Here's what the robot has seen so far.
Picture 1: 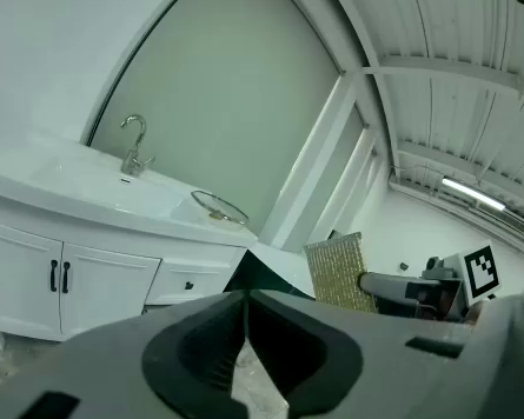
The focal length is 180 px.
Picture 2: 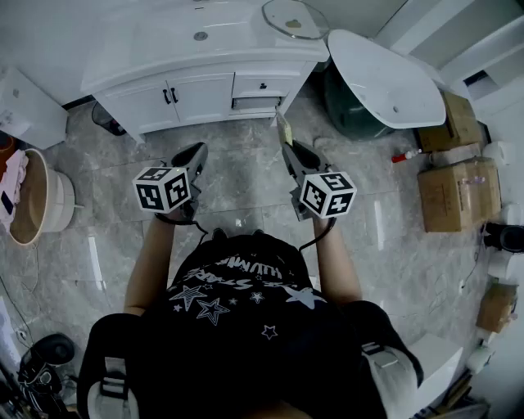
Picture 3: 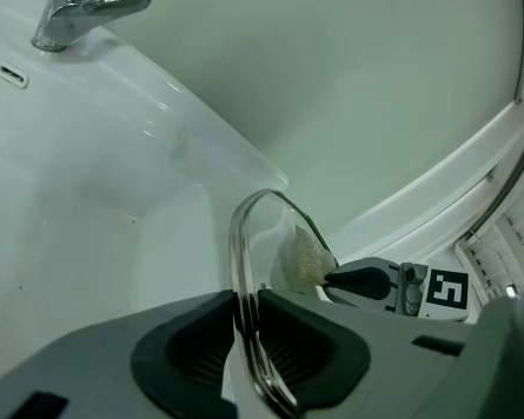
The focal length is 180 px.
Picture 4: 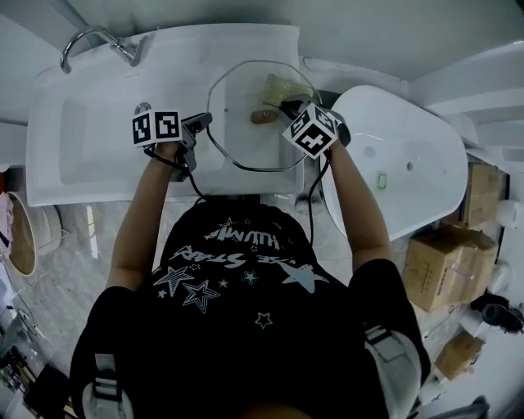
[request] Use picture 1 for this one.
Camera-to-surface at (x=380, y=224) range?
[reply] About 11.7 ft
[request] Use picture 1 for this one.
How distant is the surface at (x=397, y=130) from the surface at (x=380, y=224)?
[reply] About 6.6 ft
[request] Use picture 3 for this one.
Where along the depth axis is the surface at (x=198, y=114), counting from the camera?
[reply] About 0.9 ft
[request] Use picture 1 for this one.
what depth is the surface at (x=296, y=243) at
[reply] About 7.7 ft
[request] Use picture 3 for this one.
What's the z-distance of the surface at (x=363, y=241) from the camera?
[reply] About 3.4 ft
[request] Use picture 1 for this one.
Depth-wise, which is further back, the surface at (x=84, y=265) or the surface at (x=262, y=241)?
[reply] The surface at (x=262, y=241)
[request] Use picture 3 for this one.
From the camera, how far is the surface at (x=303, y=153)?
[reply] About 1.9 ft
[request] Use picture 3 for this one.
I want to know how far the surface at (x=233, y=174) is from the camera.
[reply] About 1.1 ft
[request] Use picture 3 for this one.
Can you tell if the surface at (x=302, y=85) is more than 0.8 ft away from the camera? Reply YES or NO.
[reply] YES
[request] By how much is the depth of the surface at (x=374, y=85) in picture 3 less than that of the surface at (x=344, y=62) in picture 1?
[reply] 3.6 ft
